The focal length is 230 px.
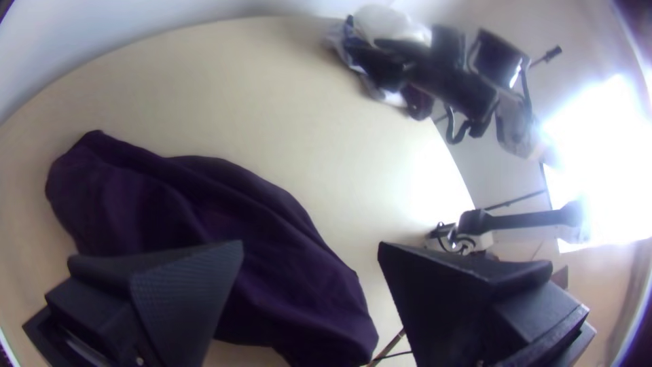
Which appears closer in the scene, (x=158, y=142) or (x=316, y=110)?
(x=158, y=142)

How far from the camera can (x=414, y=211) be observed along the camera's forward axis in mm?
473

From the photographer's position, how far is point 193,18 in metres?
0.440

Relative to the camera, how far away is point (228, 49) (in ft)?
1.276

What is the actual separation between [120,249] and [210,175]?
0.163 m

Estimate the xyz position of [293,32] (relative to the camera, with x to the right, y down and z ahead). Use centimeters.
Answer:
(-3.8, -37.6, 48.0)

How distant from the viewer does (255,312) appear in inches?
9.61

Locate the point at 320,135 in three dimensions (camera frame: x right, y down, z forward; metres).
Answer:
(0.021, -0.095, 0.420)

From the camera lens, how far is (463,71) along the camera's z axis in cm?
21.6

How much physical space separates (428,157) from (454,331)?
58.2 cm

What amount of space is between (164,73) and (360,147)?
0.401 meters

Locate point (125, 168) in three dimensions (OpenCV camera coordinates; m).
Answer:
(-0.258, -0.027, 0.256)

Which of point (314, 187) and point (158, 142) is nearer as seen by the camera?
point (158, 142)

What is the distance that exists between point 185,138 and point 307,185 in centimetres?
20.7

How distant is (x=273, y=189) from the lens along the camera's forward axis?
12.61 inches

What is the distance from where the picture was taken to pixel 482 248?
351 mm

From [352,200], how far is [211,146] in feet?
0.831

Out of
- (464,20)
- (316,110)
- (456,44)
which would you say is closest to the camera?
(456,44)

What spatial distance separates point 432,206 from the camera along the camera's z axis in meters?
0.507

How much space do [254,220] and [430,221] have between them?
0.407 meters

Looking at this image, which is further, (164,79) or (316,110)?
(316,110)

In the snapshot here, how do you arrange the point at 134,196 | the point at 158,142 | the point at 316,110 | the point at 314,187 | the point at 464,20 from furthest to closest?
the point at 464,20 → the point at 316,110 → the point at 314,187 → the point at 158,142 → the point at 134,196

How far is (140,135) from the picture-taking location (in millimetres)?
283
